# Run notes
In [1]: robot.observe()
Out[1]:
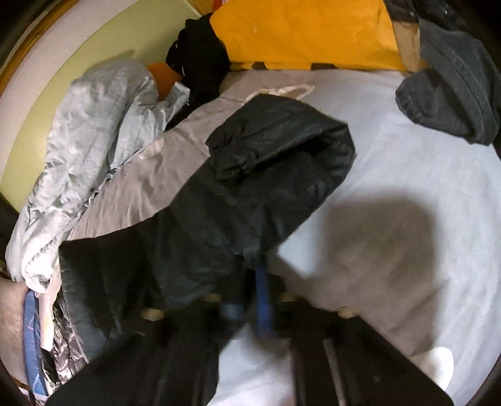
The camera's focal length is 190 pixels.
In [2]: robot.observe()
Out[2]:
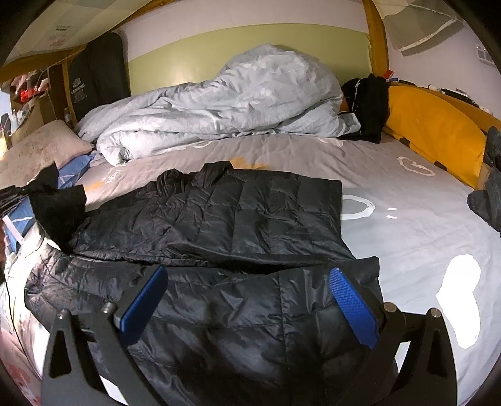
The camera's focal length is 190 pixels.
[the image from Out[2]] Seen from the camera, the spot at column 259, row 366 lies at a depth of 9.9 cm.
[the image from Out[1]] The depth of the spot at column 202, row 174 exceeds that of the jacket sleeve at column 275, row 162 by 3.8 cm.
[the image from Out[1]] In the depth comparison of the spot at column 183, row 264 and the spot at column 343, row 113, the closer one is the spot at column 183, row 264.
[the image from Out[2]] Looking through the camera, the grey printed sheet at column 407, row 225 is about 22.3 cm away.
